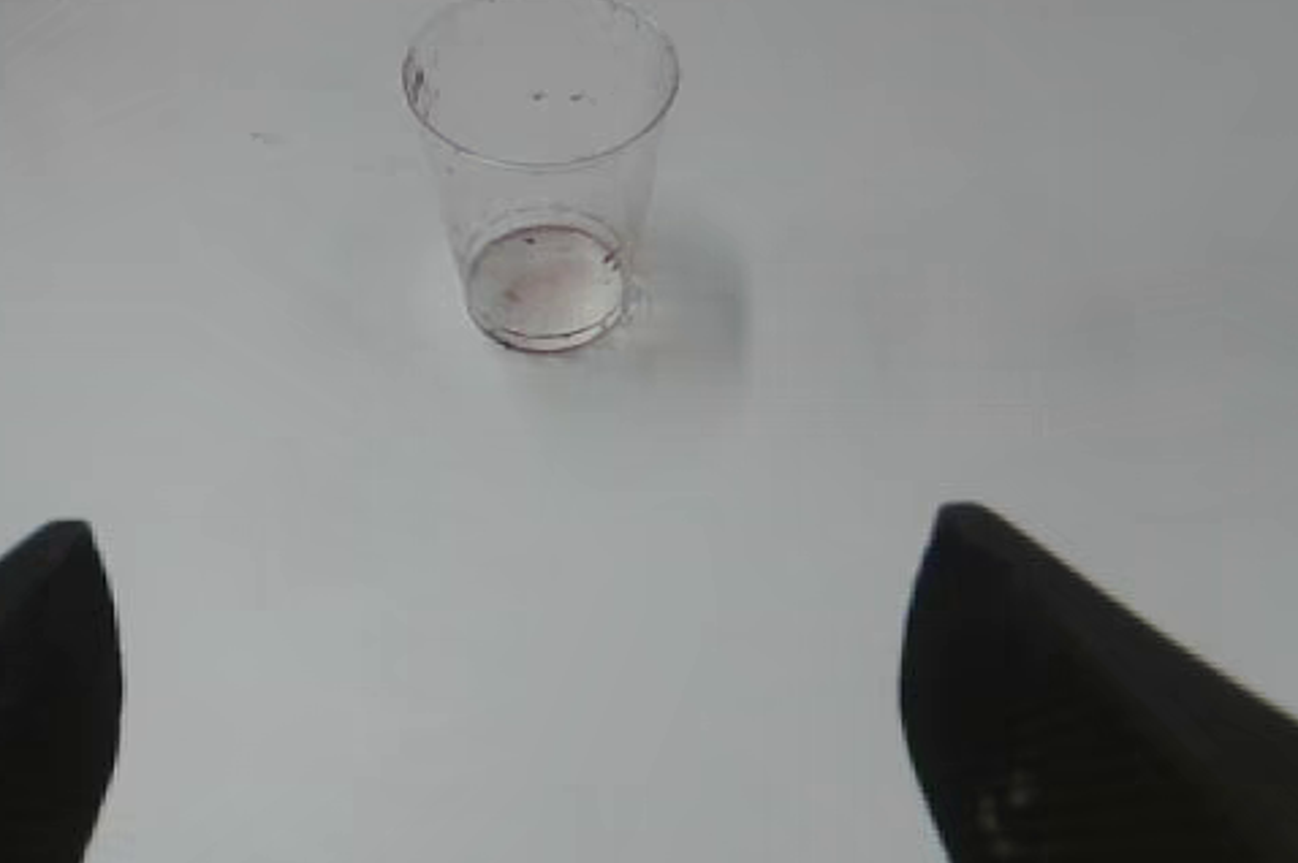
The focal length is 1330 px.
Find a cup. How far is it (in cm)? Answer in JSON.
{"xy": [541, 88], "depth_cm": 39.6}
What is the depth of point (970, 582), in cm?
10.8
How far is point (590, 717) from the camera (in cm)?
33.3
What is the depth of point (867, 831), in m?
0.316
